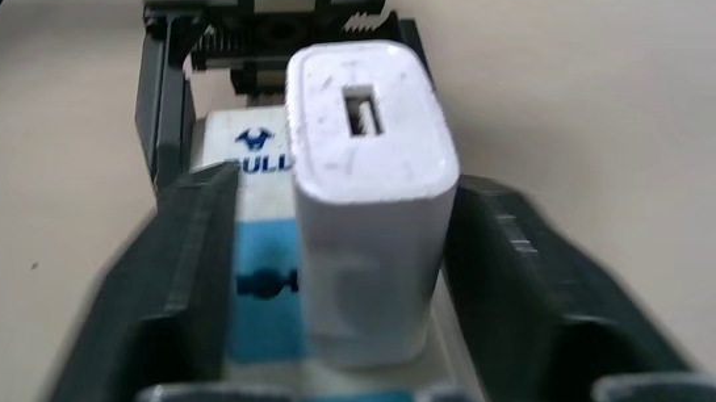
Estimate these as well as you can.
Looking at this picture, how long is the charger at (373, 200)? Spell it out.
Six centimetres
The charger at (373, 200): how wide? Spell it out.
Two centimetres
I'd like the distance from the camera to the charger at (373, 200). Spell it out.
Seven centimetres
